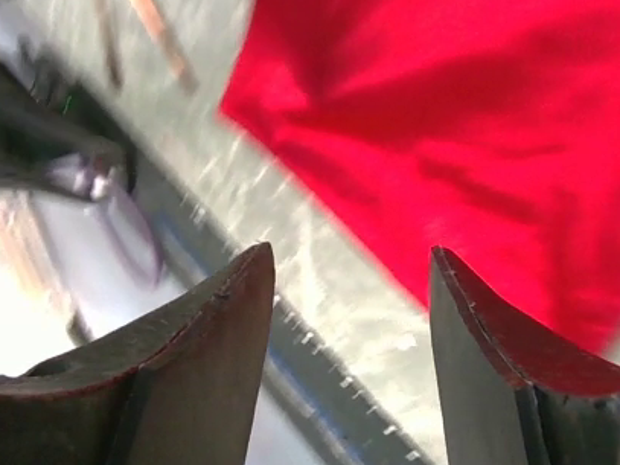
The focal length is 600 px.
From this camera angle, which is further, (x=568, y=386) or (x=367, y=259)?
(x=367, y=259)

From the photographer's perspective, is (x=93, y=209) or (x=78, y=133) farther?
(x=93, y=209)

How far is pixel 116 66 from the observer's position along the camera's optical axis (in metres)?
0.51

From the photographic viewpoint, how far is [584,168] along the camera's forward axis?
0.646ft

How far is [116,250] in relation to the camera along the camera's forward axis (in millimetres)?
710

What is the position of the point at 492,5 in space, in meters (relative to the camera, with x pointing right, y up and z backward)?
(0.064, 0.080, -0.201)

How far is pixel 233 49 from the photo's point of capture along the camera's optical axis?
35.5 cm

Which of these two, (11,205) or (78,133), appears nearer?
(78,133)

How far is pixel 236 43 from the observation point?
1.147 feet

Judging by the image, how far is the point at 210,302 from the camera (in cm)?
10.8

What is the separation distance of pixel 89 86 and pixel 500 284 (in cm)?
48.1

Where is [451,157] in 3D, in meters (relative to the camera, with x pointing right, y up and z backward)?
(0.059, 0.031, -0.244)

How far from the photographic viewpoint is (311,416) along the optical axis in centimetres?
45.7

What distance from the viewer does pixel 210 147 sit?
1.409 feet

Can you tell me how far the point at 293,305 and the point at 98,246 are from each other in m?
0.44

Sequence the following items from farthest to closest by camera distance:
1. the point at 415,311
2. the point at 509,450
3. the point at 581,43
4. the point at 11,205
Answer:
the point at 11,205 > the point at 415,311 > the point at 581,43 > the point at 509,450

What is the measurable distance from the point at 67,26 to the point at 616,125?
53.9 cm

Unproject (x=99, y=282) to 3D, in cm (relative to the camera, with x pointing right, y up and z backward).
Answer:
(-28.8, -6.8, -86.5)

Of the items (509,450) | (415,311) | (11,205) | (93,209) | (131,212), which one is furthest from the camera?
(11,205)

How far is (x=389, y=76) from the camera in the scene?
0.26m

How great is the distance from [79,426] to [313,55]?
258 mm

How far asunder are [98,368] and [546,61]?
172 millimetres

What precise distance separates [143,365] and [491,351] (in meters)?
0.05
